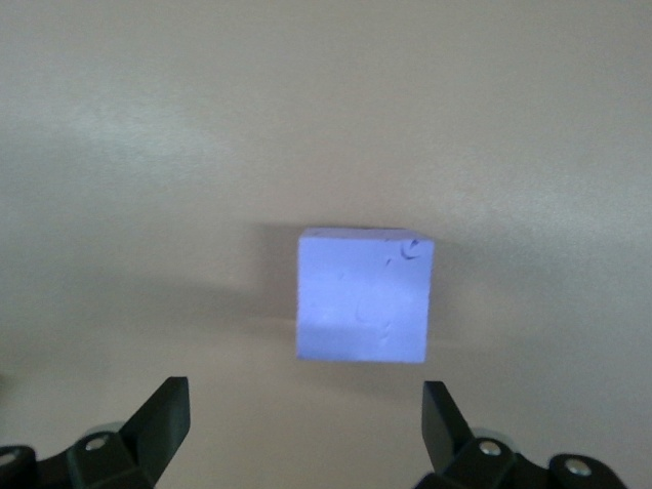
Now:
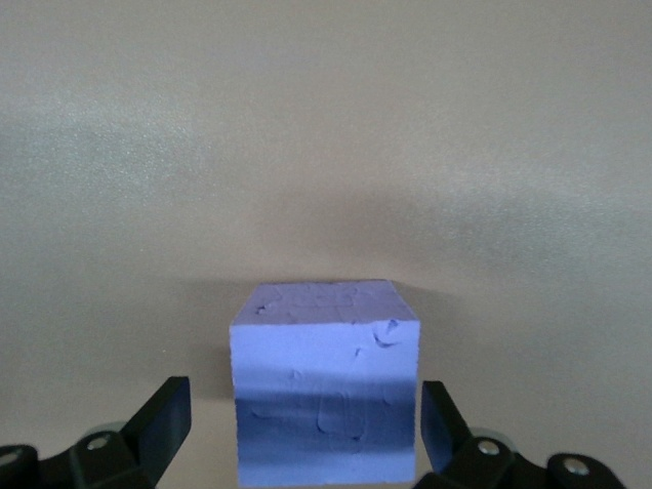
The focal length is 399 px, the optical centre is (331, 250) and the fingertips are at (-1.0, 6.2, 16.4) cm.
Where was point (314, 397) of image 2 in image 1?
[355, 293]
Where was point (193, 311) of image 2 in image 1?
[259, 247]
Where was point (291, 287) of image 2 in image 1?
[337, 228]
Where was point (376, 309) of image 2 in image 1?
[402, 235]
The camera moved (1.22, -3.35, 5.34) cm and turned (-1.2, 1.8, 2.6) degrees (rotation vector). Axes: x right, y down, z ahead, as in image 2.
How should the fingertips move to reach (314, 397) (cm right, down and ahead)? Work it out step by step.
In image 1: (355, 293)
Lens distortion: small
With the camera's turn undone = (355, 293) rotated by (1.2, -1.8, -2.6) degrees = (344, 284)
Parallax in y = 284 - 397 = -113 px
Pixels from centre = 284 - 250 = 34 px
Depth = (focal length * move down - pixels from centre * move ahead) / parallax = (399 * (-3.35) - 34 * 5.34) / (-113) = (-1336.65 - 181.56) / (-113) = -1518.21 / (-113) = 13.4 cm
Right of the camera = (x - centre x) * depth / focal length = (314 - 331) * 13.4 / 399 = -0.6 cm
Down from the camera = (y - centre y) * depth / focal length = (397 - 250) * 13.4 / 399 = 4.9 cm
From the fingertips = (right, down, depth) - fingertips = (-0.6, 4.9, 13.4) - (-1.0, 6.2, 16.4) = (0.4, -1.3, -3.0) cm
Between the fingers? maybe
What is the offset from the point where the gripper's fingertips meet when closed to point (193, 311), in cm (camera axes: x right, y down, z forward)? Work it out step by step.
In image 1: (259, 247)
Lens distortion: small
With the camera's turn undone = (259, 247) rotated by (1.2, -1.8, -2.6) degrees = (246, 242)
Parallax in y = 242 - 311 = -69 px
Pixels from centre = 242 - 250 = -8 px
Depth = (focal length * move down - pixels from centre * move ahead) / parallax = (399 * (-3.35) - (-8) * 5.34) / (-69) = (-1336.65 - (-42.72)) / (-69) = -1293.93 / (-69) = 18.8 cm
Right of the camera = (x - centre x) * depth / focal length = (193 - 331) * 18.8 / 399 = -6.5 cm
Down from the camera = (y - centre y) * depth / focal length = (311 - 250) * 18.8 / 399 = 2.9 cm
From the fingertips = (right, down, depth) - fingertips = (-6.5, 2.9, 18.8) - (-1.0, 6.2, 16.4) = (-5.5, -3.3, 2.4) cm
Between the fingers? no
